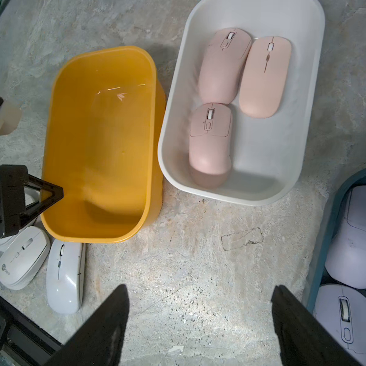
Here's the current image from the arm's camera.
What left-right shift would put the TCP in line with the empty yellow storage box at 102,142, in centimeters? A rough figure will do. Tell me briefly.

Probably 16 cm left.

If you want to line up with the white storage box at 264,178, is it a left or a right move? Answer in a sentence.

Pretty sure it's right.

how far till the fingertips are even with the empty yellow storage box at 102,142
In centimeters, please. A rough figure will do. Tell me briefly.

About 27 cm, forward only.

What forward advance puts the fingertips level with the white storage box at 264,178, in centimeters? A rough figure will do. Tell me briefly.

Still 19 cm.

